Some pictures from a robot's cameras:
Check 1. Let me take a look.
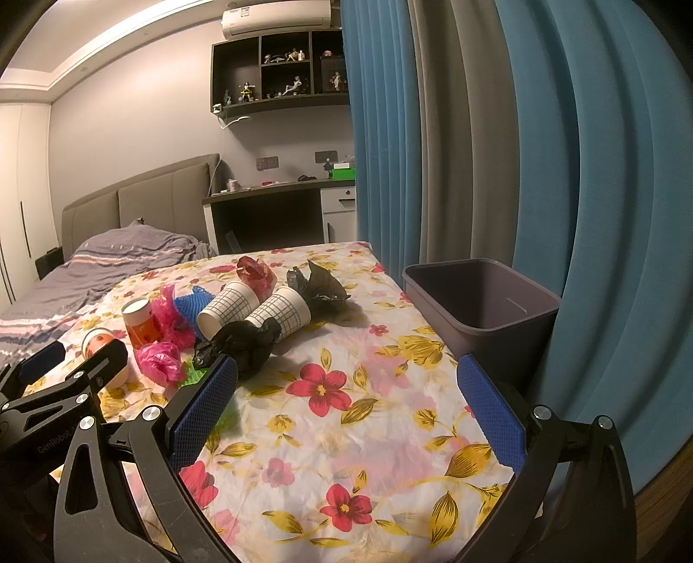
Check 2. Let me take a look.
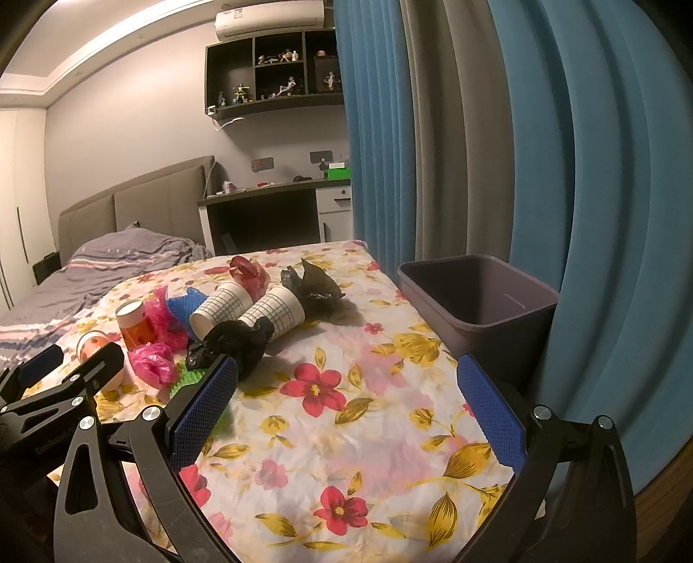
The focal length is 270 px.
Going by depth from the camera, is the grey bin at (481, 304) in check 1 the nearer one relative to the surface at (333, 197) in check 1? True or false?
true

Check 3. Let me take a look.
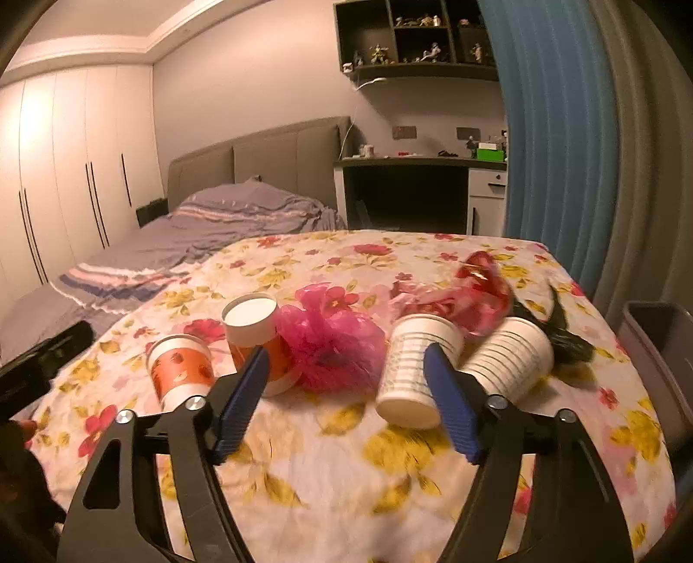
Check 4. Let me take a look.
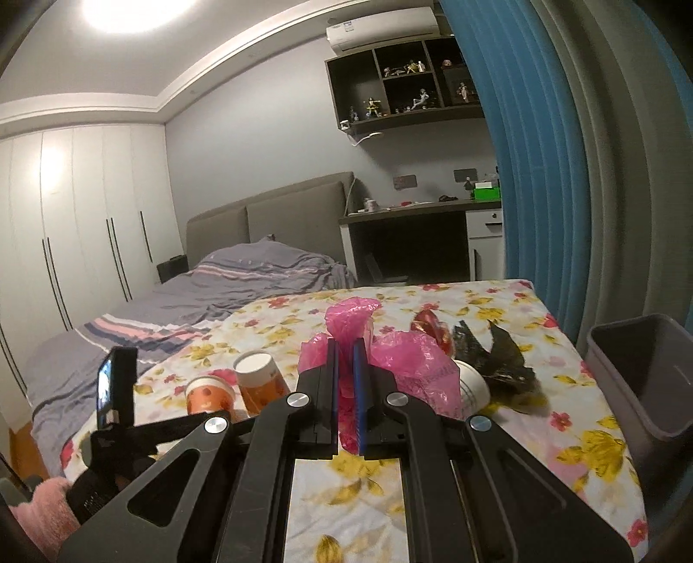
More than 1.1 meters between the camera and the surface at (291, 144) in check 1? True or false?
true

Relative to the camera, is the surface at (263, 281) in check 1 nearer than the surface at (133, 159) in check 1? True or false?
true

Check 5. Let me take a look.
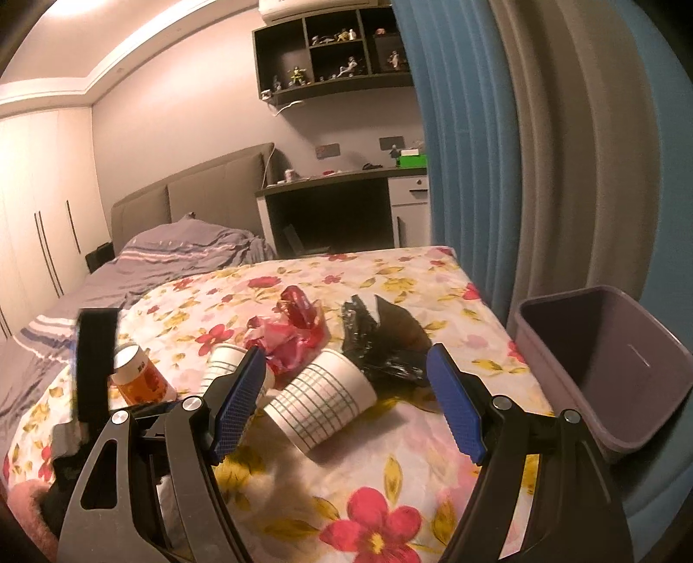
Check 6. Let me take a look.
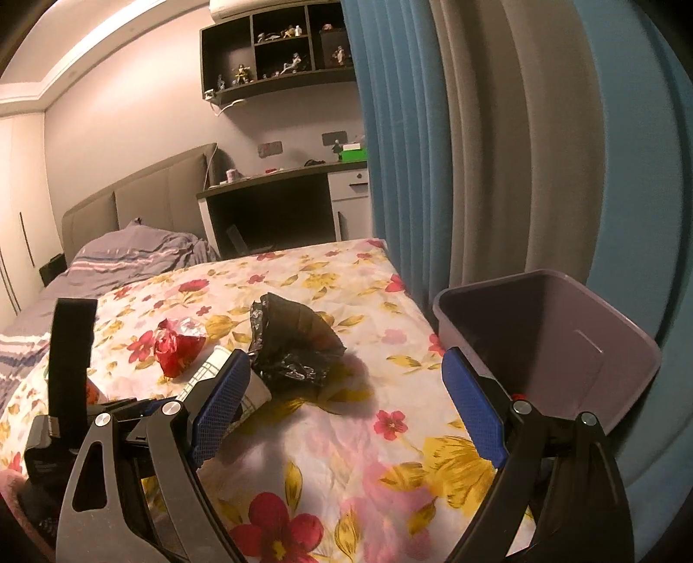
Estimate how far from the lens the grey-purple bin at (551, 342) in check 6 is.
Looks like 0.32 meters.

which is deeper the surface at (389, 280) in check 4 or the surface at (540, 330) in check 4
The more distant is the surface at (389, 280) in check 4.

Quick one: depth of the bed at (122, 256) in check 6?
1.25 meters or so.

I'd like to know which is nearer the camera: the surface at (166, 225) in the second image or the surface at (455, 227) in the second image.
Should be the surface at (455, 227) in the second image.

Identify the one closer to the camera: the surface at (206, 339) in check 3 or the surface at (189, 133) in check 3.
The surface at (206, 339) in check 3, it seems.

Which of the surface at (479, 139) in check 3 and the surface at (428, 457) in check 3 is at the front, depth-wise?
It looks like the surface at (428, 457) in check 3 is nearer.

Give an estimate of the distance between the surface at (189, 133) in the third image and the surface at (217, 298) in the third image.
About 2.57 meters apart.

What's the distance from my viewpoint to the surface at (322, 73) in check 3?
It's roughly 1.55 meters from the lens.

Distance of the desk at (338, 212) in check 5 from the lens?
The desk at (338, 212) in check 5 sits about 1.66 meters away.

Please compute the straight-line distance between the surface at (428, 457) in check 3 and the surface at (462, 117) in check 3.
Straight line: 2.00 meters.

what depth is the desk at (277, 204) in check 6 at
It's about 1.59 meters away.

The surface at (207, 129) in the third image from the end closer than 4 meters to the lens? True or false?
true

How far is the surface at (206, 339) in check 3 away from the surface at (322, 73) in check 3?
Close to 2.06 meters.

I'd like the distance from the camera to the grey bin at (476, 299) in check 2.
Looks like 0.54 meters.

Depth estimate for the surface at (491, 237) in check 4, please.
Roughly 1.27 meters.

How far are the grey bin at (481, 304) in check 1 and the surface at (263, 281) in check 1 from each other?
About 0.46 meters.

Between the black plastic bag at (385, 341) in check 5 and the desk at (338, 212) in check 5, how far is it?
The distance is about 1.51 meters.

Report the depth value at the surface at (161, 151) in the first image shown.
1.64 meters, roughly.

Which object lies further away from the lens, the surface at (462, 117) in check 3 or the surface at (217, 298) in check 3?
The surface at (462, 117) in check 3 lies farther out.

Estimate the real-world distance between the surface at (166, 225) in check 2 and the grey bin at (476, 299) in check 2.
Estimated: 1.95 meters.

